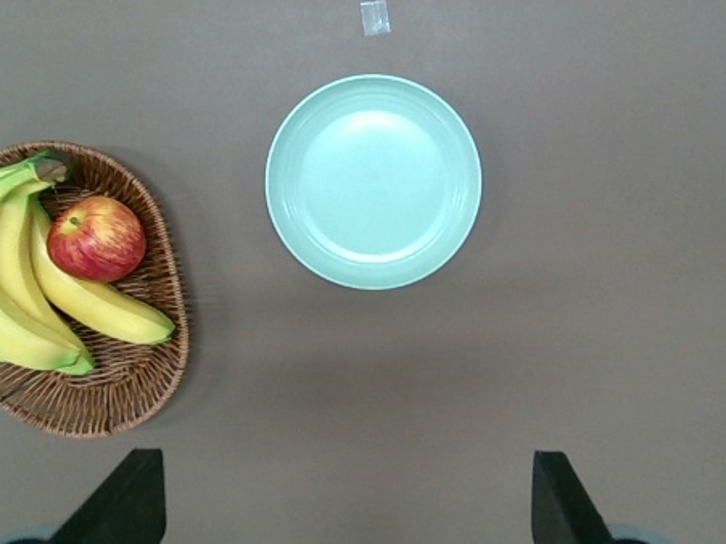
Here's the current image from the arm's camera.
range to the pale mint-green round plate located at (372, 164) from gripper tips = 442 millimetres
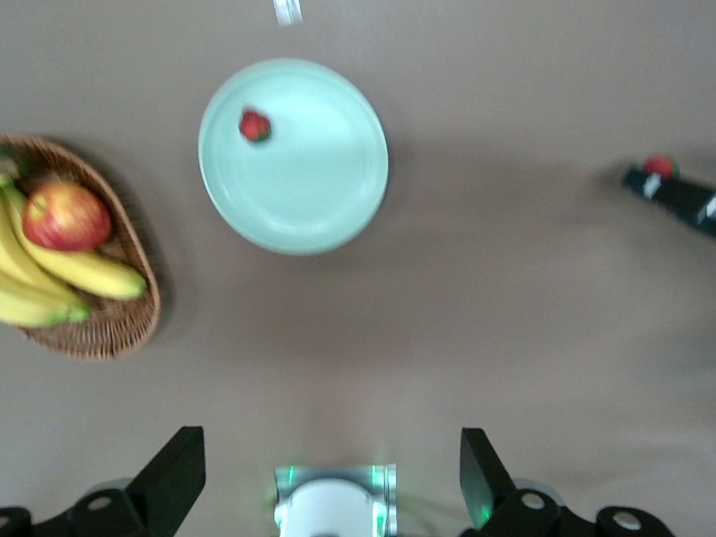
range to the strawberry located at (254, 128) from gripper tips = 352 millimetres
